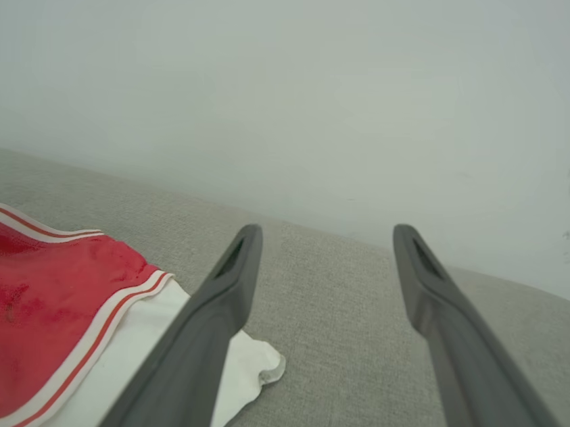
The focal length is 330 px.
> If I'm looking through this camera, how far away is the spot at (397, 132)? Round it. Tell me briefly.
About 49 cm.
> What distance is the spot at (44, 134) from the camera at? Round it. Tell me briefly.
70 cm.
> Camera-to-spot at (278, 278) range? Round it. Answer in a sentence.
That's 30 cm.
